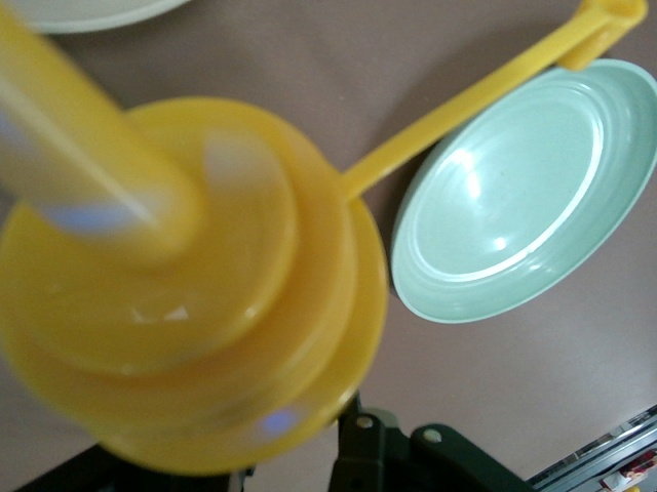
Is the mint green plate at 524,196 or is the point at 211,201 the farther one from the camera?
(A) the mint green plate at 524,196
(B) the point at 211,201

A

Let me check the distance from the yellow squeeze bottle at 186,297 to the mint green plate at 524,196.
(A) 56.5 cm
(B) 26.9 cm

B

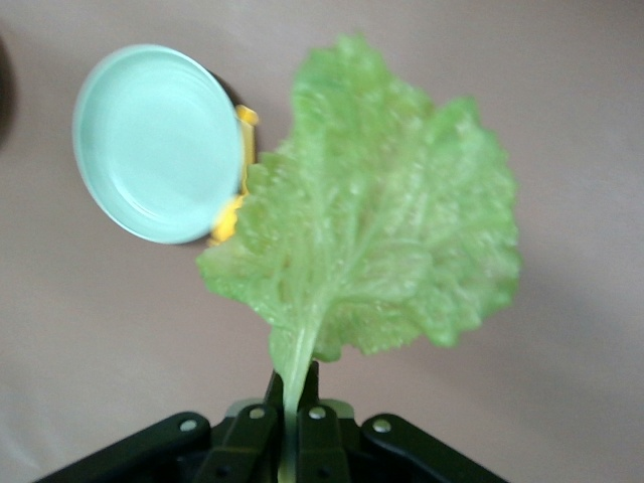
Is the mint green plate at 156,141 or is the ruffled green lettuce leaf at 382,242 the farther one from the camera?
(A) the mint green plate
(B) the ruffled green lettuce leaf

A

Let me check the distance from the ruffled green lettuce leaf at 382,242 to the point at 405,283.
(A) 1.8 cm
(B) 3.1 cm

A

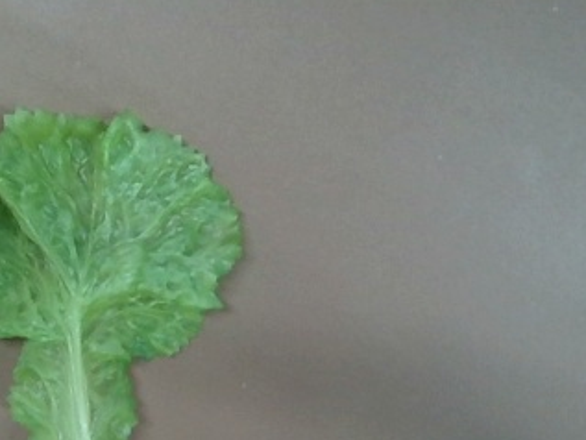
Let me check the distance from the leaf at 104,256 to the point at 104,39.
(A) 9.0 cm
(B) 4.5 cm

A

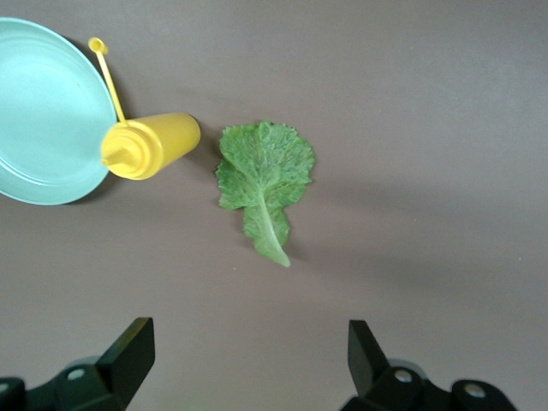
Let me check the distance from the lettuce leaf at 264,177 to the point at 292,266.
(A) 13.4 cm
(B) 34.0 cm
(C) 21.3 cm

A

